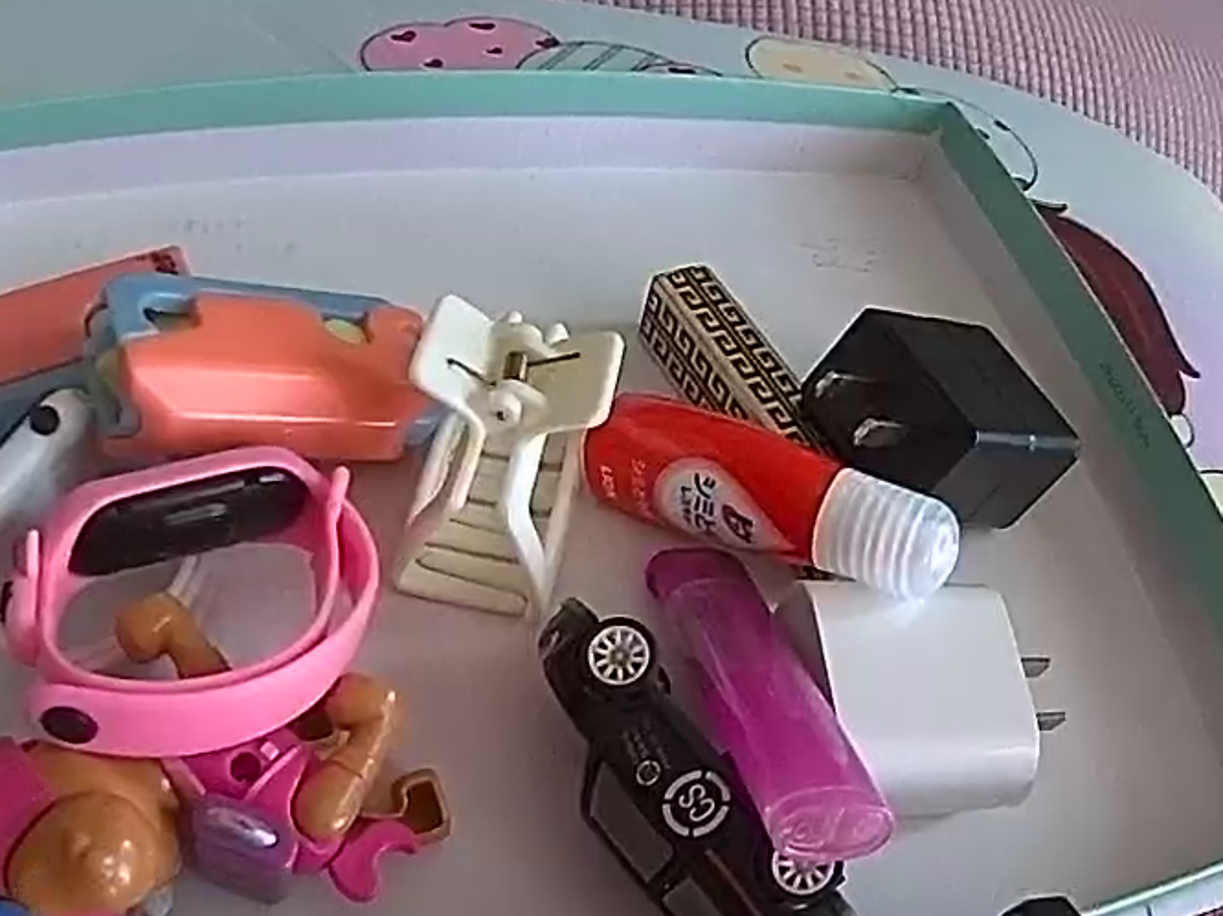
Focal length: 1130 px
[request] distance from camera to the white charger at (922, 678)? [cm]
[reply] 19.0 centimetres
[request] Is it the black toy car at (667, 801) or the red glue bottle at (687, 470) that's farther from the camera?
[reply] the red glue bottle
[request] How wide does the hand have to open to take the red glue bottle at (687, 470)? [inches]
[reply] 0.9 inches
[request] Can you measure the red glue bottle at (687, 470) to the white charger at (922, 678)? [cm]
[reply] 5.8 centimetres
